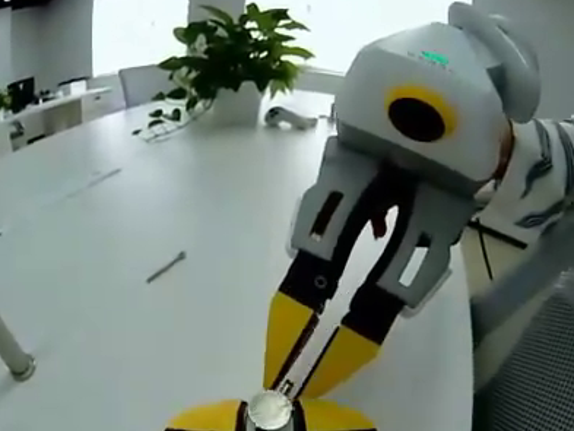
The metal pin at (269, 412) or point (421, 59), which one's closer?
=> point (421, 59)
Need depth of point (21, 126) from the camera.
=> 287.6 centimeters
What depth does the camera see point (351, 85) at?
=> 11.5 centimeters
Depth estimate for point (113, 54), please.
=> 301.9 centimeters
What's the distance from my viewpoint to point (41, 47)?
=> 339.6 centimeters
Find the distance between point (15, 333) and the camera.
=> 17.7 centimeters
